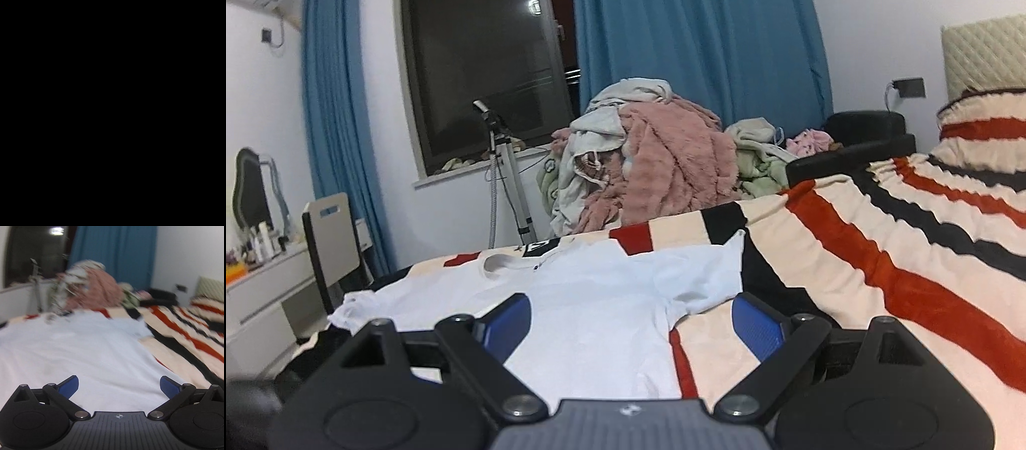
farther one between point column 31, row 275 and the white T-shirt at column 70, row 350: Point column 31, row 275
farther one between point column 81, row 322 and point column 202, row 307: Point column 202, row 307
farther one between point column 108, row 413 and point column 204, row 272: Point column 204, row 272
